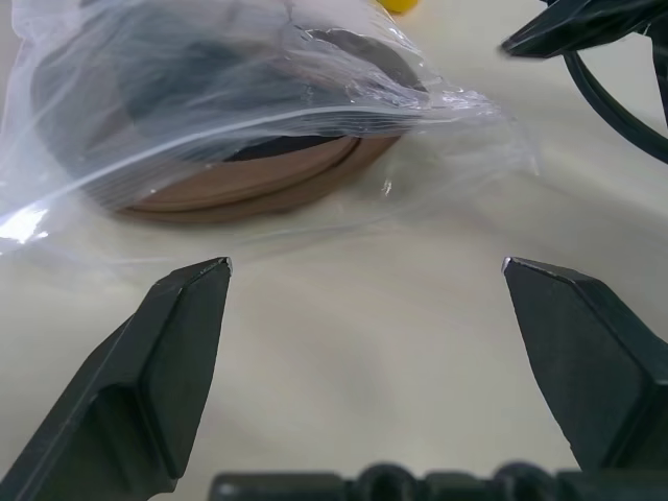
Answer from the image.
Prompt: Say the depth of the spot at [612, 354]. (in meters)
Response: 0.065

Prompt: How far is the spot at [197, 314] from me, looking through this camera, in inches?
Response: 3.1

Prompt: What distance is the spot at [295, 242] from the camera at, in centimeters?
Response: 19.7

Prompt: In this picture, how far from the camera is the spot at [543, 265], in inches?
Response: 3.5

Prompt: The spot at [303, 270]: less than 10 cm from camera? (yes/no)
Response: No

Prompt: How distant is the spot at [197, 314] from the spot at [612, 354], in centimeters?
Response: 7.2

